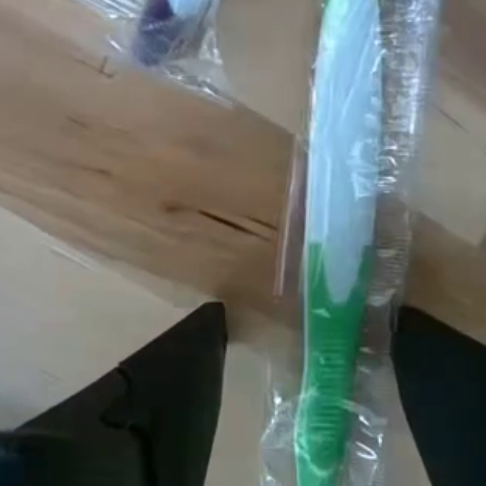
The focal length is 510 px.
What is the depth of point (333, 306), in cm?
9.7
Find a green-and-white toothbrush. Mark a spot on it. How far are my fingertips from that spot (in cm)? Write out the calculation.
Where the fingertips would meet: at (322, 333), depth ≈ 11.0 cm
Green-and-white toothbrush: at (345, 121), depth ≈ 9.2 cm
Forward = object depth - fingertip depth = 9.2 - 11.0 = -1.8 cm
Right of the fingertips ≈ 0.3 cm
Down from the fingertips ≈ -4.2 cm
Distance = √(forward² + right² + down²) = √((-1.8)² + 0.3² + (-4.2)²) = 4.6 cm
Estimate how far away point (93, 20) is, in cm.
9.5
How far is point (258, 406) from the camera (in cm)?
11.0
